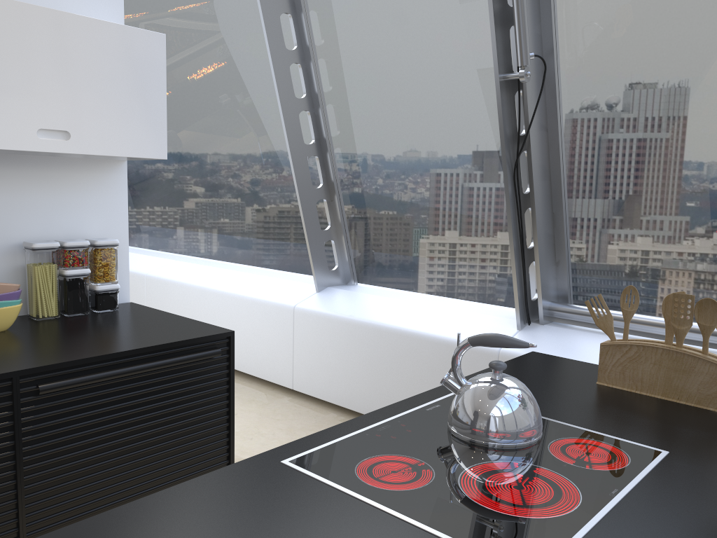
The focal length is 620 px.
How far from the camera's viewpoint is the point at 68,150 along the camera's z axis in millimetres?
2340

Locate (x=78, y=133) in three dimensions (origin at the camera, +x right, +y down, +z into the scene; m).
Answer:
(-1.06, -0.52, 2.36)

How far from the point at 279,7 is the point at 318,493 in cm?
334

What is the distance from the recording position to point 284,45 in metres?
3.84

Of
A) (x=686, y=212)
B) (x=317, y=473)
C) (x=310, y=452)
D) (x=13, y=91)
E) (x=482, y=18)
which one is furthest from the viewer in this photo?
(x=482, y=18)

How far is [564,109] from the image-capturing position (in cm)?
301

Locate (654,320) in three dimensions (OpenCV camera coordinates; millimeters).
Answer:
(1406, 245, 2952)

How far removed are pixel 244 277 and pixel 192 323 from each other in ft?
7.69

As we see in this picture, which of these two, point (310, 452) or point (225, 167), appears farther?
point (225, 167)

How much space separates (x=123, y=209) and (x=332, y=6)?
1799 millimetres

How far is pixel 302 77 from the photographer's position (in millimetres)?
3987

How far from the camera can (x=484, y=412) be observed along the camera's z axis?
4.56ft

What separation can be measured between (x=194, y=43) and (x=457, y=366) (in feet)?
13.2

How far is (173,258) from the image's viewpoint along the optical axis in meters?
5.83

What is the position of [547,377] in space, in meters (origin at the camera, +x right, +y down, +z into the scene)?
(0.58, 0.33, 1.91)

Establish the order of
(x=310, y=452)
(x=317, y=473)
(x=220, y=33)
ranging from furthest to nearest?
(x=220, y=33) > (x=310, y=452) > (x=317, y=473)

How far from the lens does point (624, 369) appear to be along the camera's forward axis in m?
1.81

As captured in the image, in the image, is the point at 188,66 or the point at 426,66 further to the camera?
the point at 188,66

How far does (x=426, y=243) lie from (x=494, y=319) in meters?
0.72

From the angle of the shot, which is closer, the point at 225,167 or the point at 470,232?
the point at 470,232

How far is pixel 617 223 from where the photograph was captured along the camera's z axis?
120 inches

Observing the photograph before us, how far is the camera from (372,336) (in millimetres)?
3696

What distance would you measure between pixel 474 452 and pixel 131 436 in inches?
52.1
